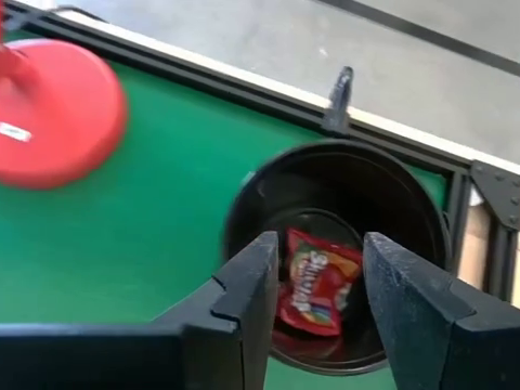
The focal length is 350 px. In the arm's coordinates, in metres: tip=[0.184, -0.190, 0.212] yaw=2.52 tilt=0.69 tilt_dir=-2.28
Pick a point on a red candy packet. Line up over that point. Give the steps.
Red candy packet: at (314, 287)
Spot straight below the gripper: (294, 289)
Offset right in the image ≈ 0.017 m
Offset up in the image ≈ 0.002 m
Image right, in the arm's axes = (cos(yaw), sin(yaw)) = (cos(2.52), sin(2.52)) = (-0.813, 0.582)
Image up, in the arm's axes = (-sin(yaw), cos(yaw)) = (-0.582, -0.813)
Move = offset right * image right + offset up * image up = 0.017 * (-0.813, 0.582) + 0.002 * (-0.582, -0.813) = (-0.015, 0.008) m
Goal = tip + move = (0.184, -0.190) + (-0.015, 0.008) = (0.169, -0.182) m
Distance to move = sqrt((-0.015)^2 + 0.008^2) = 0.017 m
Lined up before the move (within 0.02 m)? 0.017 < 0.02, so yes
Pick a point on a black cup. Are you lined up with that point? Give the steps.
Black cup: at (330, 184)
Spot straight below the gripper: (294, 289)
Offset right in the image ≈ 0.028 m
Offset up in the image ≈ 0.086 m
Image right, in the arm's axes = (cos(yaw), sin(yaw)) = (cos(2.52), sin(2.52)) = (-0.813, 0.582)
Image up, in the arm's axes = (-sin(yaw), cos(yaw)) = (-0.582, -0.813)
Move = offset right * image right + offset up * image up = 0.028 * (-0.813, 0.582) + 0.086 * (-0.582, -0.813) = (-0.073, -0.054) m
Goal = tip + move = (0.184, -0.190) + (-0.073, -0.054) = (0.111, -0.244) m
Distance to move = sqrt((-0.073)^2 + (-0.054)^2) = 0.091 m
Lined up (within 0.02 m)? 0.091 >= 0.02, so no
